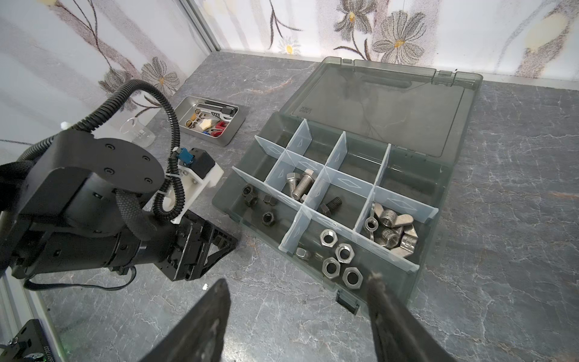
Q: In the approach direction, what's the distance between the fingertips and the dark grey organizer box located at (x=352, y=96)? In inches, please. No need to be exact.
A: It's 15 in.
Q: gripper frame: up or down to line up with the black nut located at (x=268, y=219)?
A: The gripper should go down.
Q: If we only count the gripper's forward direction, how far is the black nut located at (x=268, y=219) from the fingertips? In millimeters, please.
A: It's 214 mm.
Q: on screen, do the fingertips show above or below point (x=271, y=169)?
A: The fingertips appear below point (x=271, y=169) in the photo.
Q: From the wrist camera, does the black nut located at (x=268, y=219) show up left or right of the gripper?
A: Left, judging by the image.
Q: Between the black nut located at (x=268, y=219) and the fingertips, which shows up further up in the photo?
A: The black nut located at (x=268, y=219) is further up in the photo.
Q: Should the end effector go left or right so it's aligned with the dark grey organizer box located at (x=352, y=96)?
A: The answer is right.
